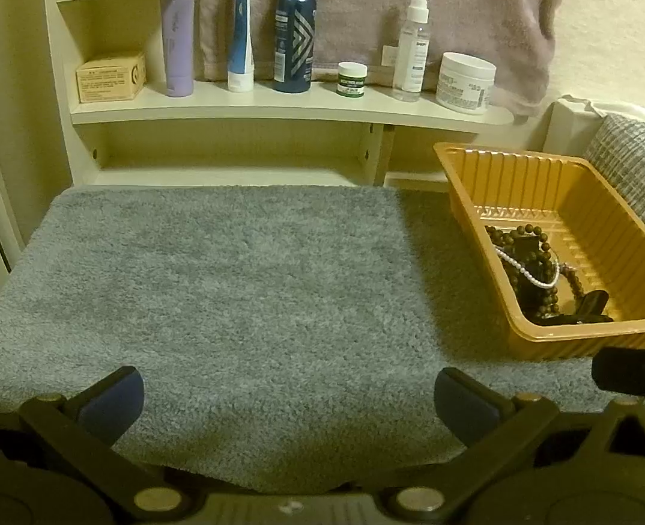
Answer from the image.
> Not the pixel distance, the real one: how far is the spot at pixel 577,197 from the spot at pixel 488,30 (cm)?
approx. 21.8cm
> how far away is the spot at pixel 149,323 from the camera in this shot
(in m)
approx. 0.304m
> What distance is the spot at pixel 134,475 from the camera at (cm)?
approx. 6.2cm
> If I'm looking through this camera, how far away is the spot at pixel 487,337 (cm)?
approx. 32.8cm
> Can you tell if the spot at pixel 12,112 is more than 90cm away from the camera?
no
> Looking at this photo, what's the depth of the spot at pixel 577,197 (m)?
approx. 0.457m
